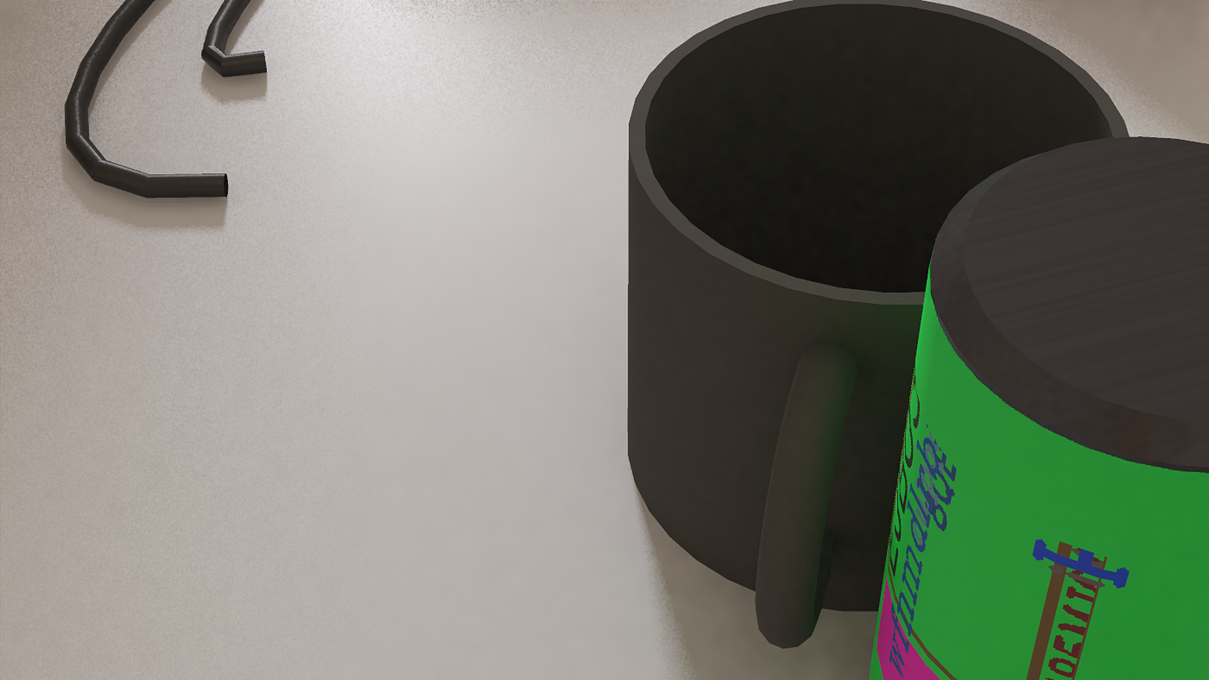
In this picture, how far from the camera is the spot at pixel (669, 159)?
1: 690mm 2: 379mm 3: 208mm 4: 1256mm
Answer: 2
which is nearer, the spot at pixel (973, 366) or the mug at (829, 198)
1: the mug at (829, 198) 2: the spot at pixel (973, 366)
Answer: 2
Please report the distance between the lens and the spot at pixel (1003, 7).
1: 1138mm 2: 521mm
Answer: 2
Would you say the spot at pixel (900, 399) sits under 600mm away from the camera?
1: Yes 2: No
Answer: 1
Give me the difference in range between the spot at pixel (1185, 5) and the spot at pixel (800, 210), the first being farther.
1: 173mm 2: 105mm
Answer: 2
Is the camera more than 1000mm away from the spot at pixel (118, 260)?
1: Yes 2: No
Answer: 2
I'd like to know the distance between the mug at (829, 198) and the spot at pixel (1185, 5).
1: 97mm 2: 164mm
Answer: 2
